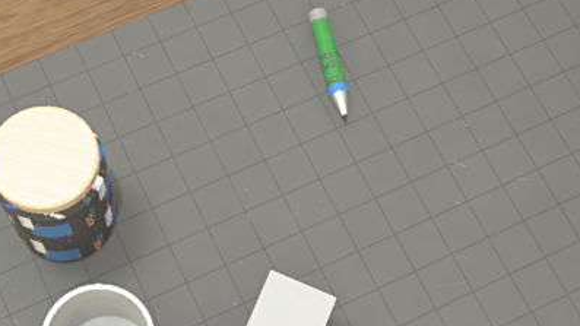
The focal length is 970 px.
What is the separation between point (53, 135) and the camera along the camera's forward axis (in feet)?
2.340

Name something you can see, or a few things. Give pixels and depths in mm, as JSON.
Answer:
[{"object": "marker", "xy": [329, 60], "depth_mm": 901}, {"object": "cube", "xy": [287, 322], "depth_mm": 769}, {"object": "jar", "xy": [53, 183], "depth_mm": 700}]

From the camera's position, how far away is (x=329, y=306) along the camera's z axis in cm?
77.7

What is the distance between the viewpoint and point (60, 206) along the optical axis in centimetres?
69.9

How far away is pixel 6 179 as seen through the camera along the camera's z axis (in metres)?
0.697

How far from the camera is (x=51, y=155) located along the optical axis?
70.7 cm

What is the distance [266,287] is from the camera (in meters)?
0.778
